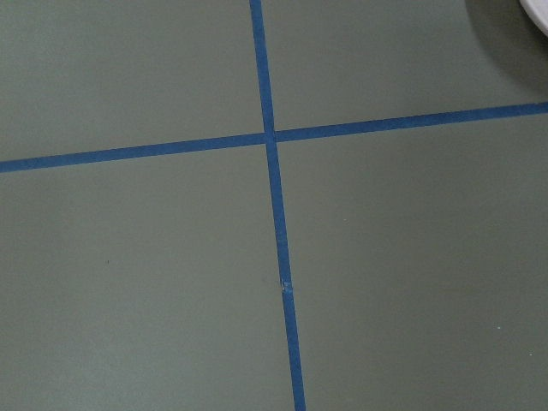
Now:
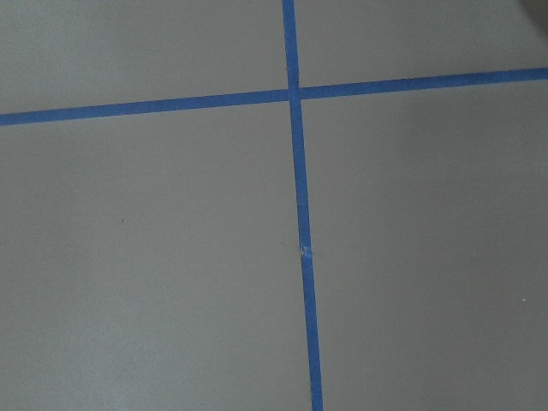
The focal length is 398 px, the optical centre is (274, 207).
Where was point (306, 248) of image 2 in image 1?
[286, 284]
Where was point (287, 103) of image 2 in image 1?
[263, 145]
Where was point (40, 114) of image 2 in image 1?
[26, 162]
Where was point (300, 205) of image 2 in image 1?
[279, 242]
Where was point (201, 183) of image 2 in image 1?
[183, 224]
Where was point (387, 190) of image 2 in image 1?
[362, 226]
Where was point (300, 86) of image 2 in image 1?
[276, 129]
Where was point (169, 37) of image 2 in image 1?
[149, 85]
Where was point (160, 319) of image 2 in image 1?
[147, 357]
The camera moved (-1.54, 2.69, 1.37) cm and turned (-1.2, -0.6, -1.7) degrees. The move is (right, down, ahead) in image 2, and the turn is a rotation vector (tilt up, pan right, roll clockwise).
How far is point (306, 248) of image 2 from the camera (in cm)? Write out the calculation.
In image 1: (286, 284)
Lens distortion: small
Without the rotation = (286, 284) rotated by (1.2, 0.6, 1.7) degrees = (288, 276)
Shift in y = 276 - 248 = 28 px
Pixels from centre = 276 - 207 = 69 px
Depth = (focal length * move down - pixels from centre * move ahead) / shift = (398 * 2.69 - 69 * 1.37) / 28 = (1070.62 - 94.53) / 28 = 976.09 / 28 = 34.9 cm
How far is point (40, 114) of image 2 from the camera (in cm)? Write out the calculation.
In image 1: (26, 162)
Lens distortion: small
Without the rotation = (26, 162) rotated by (1.2, 0.6, 1.7) degrees = (33, 147)
Shift in y = 147 - 114 = 33 px
Pixels from centre = 147 - 207 = -60 px
Depth = (focal length * move down - pixels from centre * move ahead) / shift = (398 * 2.69 - (-60) * 1.37) / 33 = (1070.62 - (-82.2)) / 33 = 1152.82 / 33 = 34.9 cm
